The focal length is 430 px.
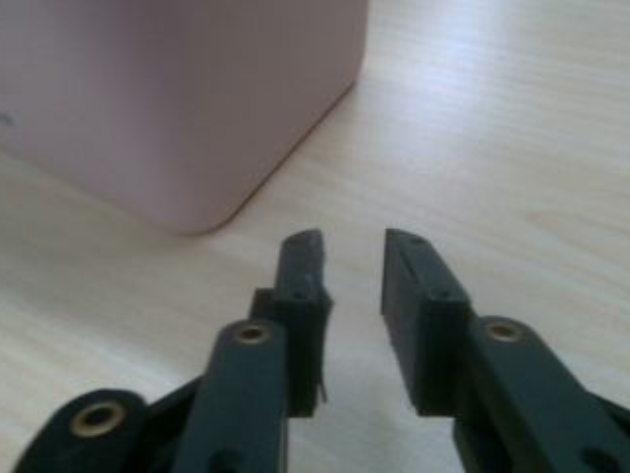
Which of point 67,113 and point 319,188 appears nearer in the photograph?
point 67,113

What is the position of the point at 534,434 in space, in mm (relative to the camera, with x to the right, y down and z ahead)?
(25, 23, 49)

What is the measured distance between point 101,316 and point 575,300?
15.6cm

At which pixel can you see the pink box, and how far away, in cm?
[140,101], 11.5 cm

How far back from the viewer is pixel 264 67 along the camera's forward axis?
13.9 centimetres

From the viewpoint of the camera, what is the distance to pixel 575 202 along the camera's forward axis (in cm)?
16.5

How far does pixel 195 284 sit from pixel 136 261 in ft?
0.08

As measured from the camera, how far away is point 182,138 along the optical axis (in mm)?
128

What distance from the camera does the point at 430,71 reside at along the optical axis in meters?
0.22

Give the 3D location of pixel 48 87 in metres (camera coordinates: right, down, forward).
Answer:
(-0.073, -0.041, 0.116)

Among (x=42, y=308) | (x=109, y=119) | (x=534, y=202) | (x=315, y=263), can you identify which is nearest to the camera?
(x=315, y=263)

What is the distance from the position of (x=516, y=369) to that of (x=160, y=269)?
0.408ft

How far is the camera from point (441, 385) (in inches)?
2.99

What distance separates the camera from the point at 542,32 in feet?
0.81

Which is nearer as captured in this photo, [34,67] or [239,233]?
[34,67]

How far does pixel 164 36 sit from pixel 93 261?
0.322 feet

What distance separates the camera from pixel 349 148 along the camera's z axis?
0.618ft

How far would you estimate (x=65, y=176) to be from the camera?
0.17m
